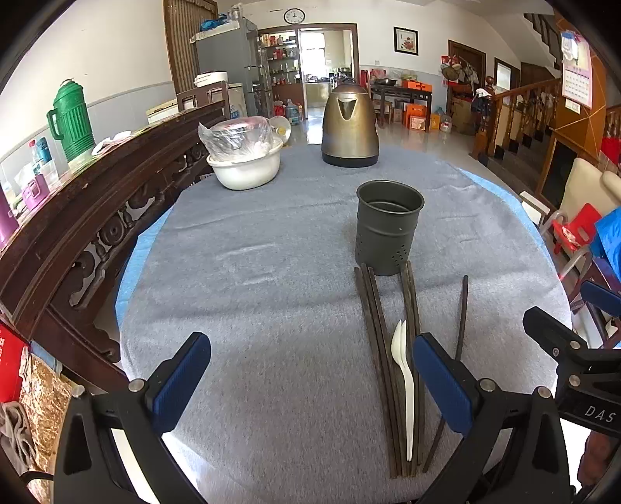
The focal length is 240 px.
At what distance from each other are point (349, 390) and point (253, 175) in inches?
18.82

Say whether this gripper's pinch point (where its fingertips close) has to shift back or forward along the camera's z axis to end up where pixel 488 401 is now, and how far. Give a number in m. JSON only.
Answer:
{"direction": "back", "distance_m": 0.078}

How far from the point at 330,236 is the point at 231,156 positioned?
29.3 cm

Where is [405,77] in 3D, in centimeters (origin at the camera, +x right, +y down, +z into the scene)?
(173.9, -342.9, 304.7)

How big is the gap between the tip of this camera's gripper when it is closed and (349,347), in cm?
13.7

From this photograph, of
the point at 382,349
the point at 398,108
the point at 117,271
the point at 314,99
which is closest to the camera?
the point at 382,349

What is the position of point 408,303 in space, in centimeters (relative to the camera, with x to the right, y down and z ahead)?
(11.6, 4.4, 26.1)

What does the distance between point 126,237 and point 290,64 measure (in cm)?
461.2

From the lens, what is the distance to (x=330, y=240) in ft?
1.234

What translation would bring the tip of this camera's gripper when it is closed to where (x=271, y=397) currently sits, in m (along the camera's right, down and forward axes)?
(-0.039, 0.098, 0.083)

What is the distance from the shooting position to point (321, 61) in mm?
3370

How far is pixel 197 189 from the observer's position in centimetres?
56.4

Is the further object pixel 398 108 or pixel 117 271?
pixel 398 108

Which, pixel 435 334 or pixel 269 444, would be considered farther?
pixel 435 334

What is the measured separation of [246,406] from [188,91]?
1821 mm

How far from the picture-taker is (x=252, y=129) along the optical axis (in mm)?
452

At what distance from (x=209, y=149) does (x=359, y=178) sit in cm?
36.2

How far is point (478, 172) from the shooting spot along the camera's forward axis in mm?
2044

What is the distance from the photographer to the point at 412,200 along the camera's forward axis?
262 millimetres

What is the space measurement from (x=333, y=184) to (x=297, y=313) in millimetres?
344

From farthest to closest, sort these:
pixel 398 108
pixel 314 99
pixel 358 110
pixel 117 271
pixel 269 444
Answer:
pixel 314 99 → pixel 398 108 → pixel 358 110 → pixel 117 271 → pixel 269 444

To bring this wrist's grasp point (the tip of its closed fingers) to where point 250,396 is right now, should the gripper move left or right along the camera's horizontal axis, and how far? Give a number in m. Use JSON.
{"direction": "left", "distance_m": 0.061}

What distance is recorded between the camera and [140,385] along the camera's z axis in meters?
0.060

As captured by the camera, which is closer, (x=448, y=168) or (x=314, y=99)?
(x=448, y=168)

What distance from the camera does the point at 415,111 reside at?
3172mm

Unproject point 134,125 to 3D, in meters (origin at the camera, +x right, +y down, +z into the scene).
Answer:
(-1.388, -1.112, 1.252)

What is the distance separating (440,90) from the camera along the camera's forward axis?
3.187 metres
